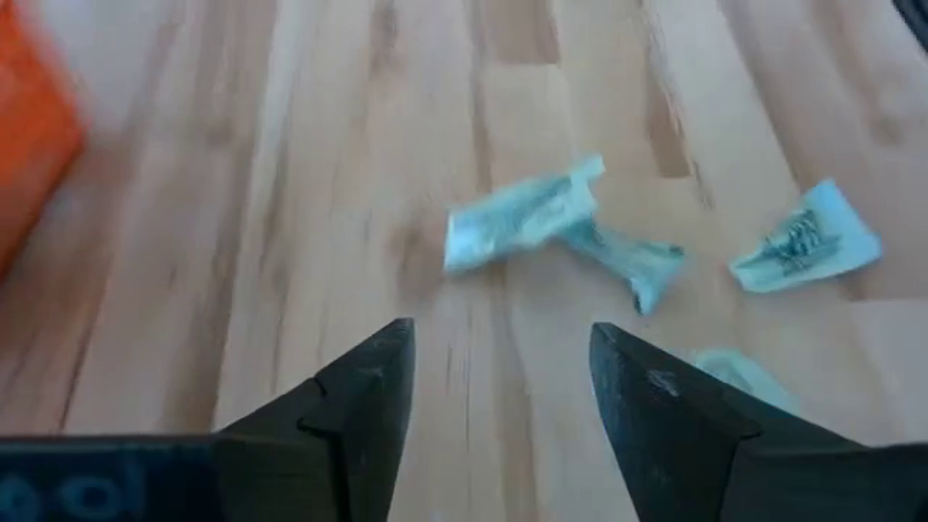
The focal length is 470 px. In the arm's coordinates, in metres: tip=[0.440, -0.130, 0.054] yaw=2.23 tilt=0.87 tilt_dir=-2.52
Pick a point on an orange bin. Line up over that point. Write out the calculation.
Orange bin: at (39, 128)
Going straight down, the gripper lands at: (492, 401)
Error right in the picture ≈ -0.161 m
Error up in the picture ≈ 0.087 m
Picture right, in the arm's axes = (cos(yaw), sin(yaw)) = (cos(2.23), sin(2.23)) = (-0.612, 0.790)
Picture up, in the arm's axes = (-sin(yaw), cos(yaw)) = (-0.790, -0.612)
Move = error right · picture right + error up · picture up = -0.161 · (-0.612, 0.790) + 0.087 · (-0.790, -0.612) = (0.030, -0.180) m
Goal = tip + move = (0.440, -0.130) + (0.030, -0.180) = (0.470, -0.310) m
Length of the move = √(0.030² + (-0.180)²) = 0.182 m
Already lined up (within 0.02 m)? 0.182 ≥ 0.02, so no
